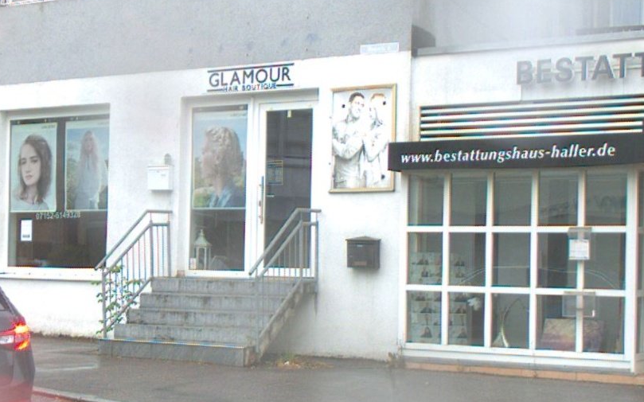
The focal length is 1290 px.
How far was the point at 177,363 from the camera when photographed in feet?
50.5

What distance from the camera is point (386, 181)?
1617cm

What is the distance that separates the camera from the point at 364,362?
1602 cm

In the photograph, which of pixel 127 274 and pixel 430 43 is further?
pixel 127 274

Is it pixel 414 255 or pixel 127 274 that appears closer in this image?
pixel 414 255

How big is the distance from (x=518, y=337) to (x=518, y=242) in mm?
1087

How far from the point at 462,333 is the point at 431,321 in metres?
0.41

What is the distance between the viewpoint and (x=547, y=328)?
1552cm

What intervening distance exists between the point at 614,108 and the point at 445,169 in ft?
6.44

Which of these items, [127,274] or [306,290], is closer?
[306,290]

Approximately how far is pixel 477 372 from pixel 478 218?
3.53m

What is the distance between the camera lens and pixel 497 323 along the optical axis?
15.1m

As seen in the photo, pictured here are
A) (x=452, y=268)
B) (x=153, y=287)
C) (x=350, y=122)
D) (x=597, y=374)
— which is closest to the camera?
(x=597, y=374)

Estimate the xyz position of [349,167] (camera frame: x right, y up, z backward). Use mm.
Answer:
(330, 404, -16406)

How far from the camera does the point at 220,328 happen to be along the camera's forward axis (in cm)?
1552

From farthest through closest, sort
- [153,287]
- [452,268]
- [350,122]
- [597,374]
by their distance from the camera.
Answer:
[153,287] → [350,122] → [452,268] → [597,374]

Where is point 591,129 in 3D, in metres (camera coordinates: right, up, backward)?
(3.18, 0.81, -15.87)

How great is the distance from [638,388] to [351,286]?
12.7 feet

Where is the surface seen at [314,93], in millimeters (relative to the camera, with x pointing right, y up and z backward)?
(-103, 1331, -16899)

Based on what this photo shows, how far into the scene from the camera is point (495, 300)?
1510 centimetres

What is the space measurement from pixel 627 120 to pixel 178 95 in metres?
6.03

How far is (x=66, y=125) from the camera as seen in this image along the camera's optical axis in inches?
747

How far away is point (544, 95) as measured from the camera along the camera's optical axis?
50.5 feet
